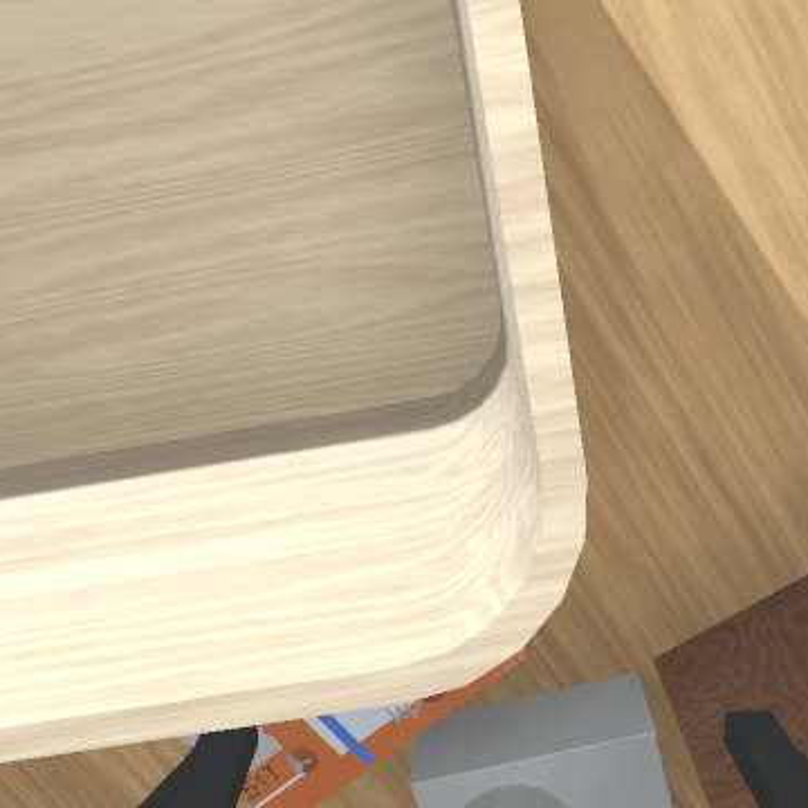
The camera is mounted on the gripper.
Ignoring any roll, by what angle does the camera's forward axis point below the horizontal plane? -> 73 degrees
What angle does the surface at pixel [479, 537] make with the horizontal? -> 90 degrees
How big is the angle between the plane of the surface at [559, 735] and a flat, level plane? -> 90 degrees
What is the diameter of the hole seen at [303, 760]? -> 0.3 inches
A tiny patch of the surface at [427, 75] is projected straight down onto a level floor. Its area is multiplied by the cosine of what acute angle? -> 0 degrees
